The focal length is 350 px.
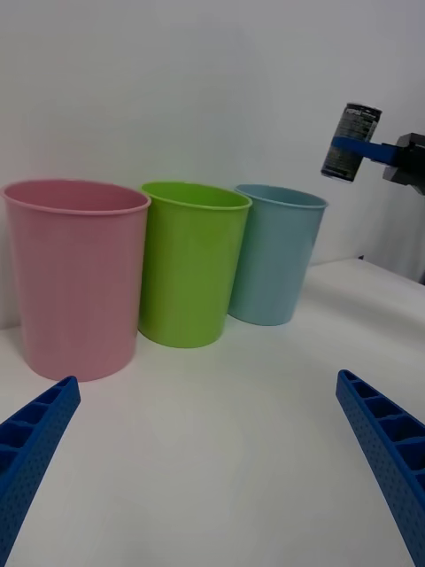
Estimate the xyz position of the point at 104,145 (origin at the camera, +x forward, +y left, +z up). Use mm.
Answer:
(505, 155, 204)

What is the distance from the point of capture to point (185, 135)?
0.571 metres

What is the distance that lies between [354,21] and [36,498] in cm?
91.4

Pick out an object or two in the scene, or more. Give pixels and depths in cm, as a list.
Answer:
- light blue bin (273, 252): 54.8 cm
- can (356, 125): 45.8 cm

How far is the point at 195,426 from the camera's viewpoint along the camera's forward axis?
0.386 meters

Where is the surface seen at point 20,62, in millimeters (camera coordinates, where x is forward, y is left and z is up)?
(414, 229, 268)

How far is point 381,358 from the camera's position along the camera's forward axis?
546 mm

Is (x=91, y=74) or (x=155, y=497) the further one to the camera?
(x=91, y=74)

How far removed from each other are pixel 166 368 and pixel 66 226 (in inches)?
9.01

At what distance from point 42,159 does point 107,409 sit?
0.338 metres

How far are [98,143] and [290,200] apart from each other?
0.341 meters

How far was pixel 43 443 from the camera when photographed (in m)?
0.117

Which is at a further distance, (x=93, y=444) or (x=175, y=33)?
(x=175, y=33)

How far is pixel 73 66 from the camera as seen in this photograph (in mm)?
445

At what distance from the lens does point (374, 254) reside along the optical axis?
113.6 centimetres

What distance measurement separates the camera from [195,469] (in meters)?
0.338

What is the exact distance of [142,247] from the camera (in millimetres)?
420

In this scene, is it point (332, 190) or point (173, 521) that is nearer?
point (173, 521)
